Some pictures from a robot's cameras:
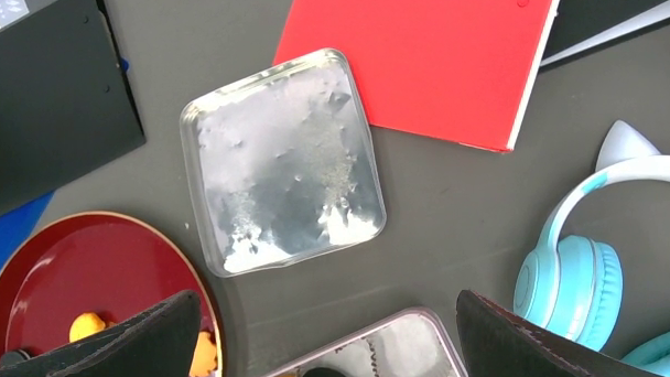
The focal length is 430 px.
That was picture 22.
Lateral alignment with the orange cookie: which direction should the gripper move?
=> left
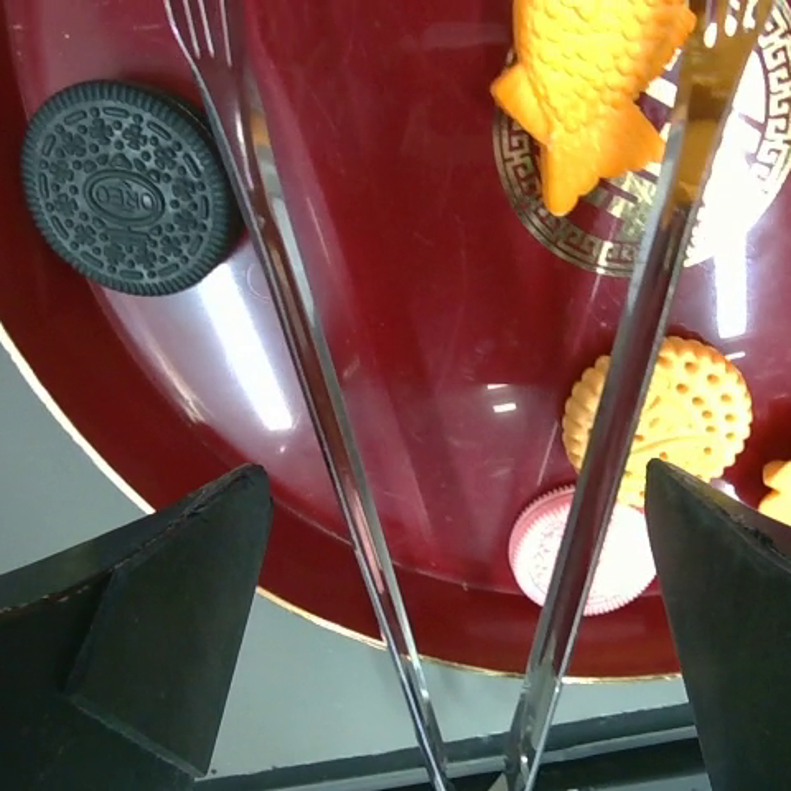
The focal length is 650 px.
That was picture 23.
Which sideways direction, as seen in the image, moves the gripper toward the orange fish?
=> right
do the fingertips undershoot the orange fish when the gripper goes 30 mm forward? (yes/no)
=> yes
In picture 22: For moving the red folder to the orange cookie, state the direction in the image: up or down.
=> down
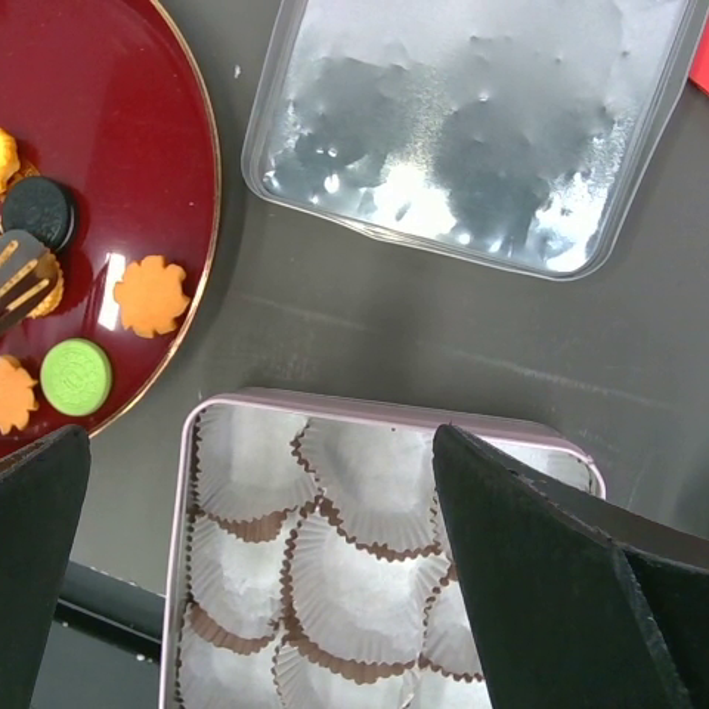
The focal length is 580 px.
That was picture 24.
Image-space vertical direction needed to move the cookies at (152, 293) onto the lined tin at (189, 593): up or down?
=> down
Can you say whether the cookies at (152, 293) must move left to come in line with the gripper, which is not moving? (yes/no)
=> no
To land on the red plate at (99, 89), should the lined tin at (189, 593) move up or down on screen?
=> up
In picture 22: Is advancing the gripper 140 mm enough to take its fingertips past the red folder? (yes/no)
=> no
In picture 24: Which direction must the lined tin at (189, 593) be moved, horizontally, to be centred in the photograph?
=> right
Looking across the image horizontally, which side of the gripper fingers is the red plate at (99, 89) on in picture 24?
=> left
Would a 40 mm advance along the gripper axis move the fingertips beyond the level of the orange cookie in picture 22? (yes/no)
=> no
